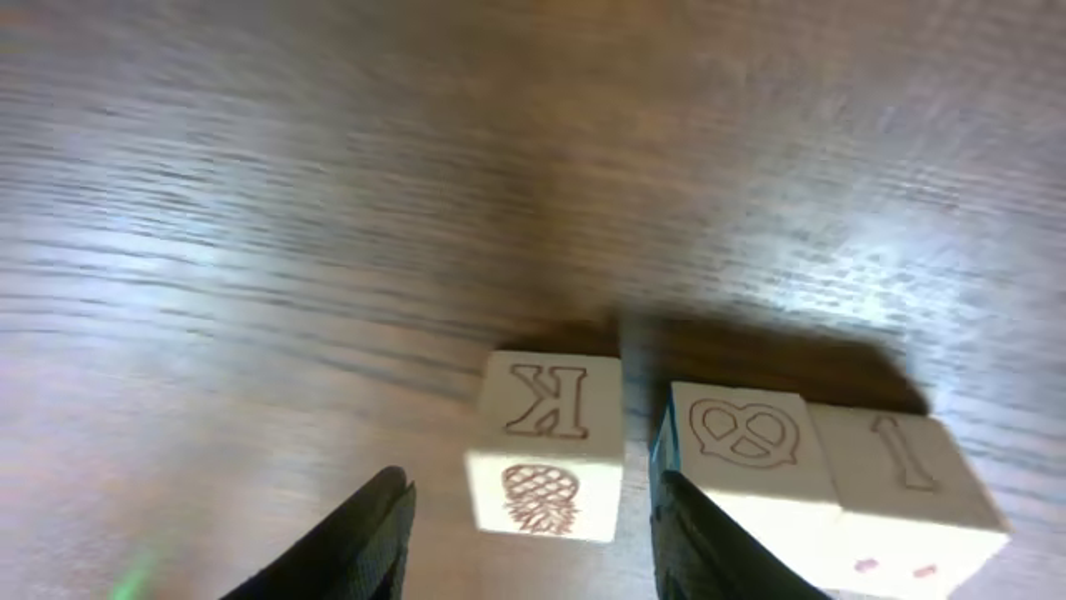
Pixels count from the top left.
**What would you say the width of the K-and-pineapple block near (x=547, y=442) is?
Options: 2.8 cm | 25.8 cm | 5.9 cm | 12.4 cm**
2.8 cm

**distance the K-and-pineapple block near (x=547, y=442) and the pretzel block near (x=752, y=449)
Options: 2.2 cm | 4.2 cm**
4.2 cm

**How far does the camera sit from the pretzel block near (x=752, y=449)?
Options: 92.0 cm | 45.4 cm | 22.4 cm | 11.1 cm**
11.1 cm

